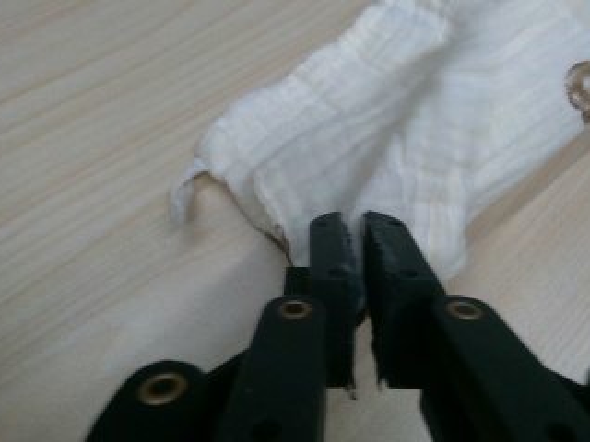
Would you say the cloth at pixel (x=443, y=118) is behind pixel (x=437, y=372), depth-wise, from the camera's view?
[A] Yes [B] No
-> [A] Yes
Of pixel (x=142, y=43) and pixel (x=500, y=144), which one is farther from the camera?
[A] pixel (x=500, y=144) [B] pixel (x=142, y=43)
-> [B] pixel (x=142, y=43)
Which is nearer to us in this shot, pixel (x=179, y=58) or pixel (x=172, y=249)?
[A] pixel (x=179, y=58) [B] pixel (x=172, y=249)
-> [B] pixel (x=172, y=249)
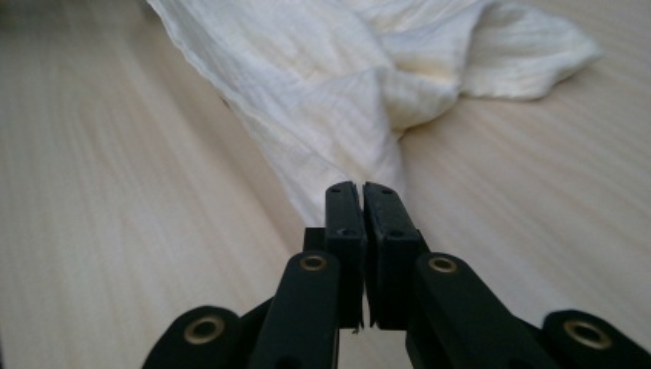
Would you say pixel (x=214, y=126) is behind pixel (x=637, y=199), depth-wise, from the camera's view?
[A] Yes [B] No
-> [A] Yes
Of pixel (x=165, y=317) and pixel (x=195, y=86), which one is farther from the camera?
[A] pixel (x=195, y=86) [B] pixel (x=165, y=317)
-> [A] pixel (x=195, y=86)
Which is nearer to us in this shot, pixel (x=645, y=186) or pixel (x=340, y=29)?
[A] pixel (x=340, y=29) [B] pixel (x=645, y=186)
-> [B] pixel (x=645, y=186)
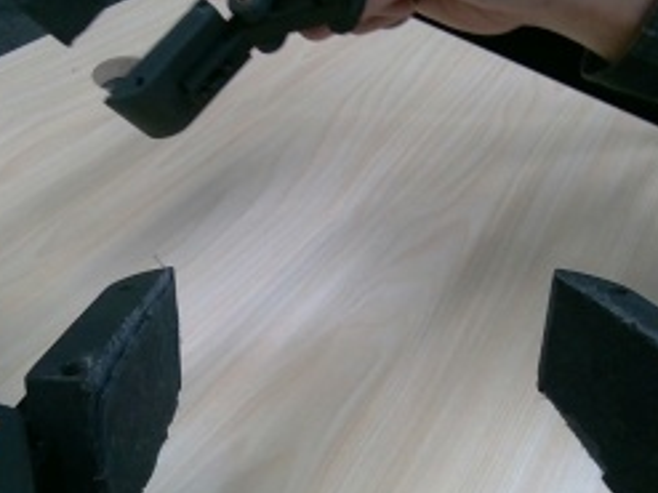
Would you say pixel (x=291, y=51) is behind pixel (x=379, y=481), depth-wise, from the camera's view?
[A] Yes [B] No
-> [A] Yes
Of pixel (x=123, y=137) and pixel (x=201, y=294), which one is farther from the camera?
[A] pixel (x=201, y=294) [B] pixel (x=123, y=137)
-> [B] pixel (x=123, y=137)
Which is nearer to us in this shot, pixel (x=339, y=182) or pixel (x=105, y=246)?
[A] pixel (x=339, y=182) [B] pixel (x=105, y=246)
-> [B] pixel (x=105, y=246)
